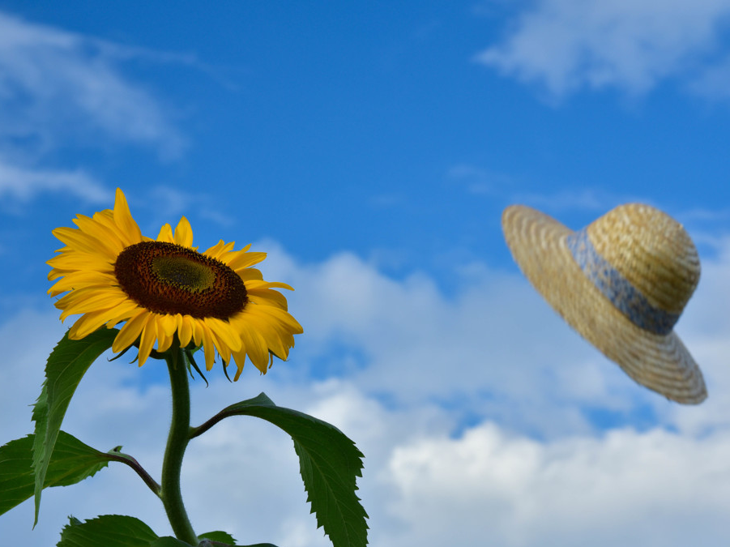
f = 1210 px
**Looking at this photo, what's the depth of the hat brim?**
Approximately 175cm.

**Guess the length of the flying hat at (617,288).**
Approximately 39cm.

**How far back from the lens is the flying hat at (617,288)?**
Approximately 173cm.

**how long the hat brim in real life**
Approximately 39cm.

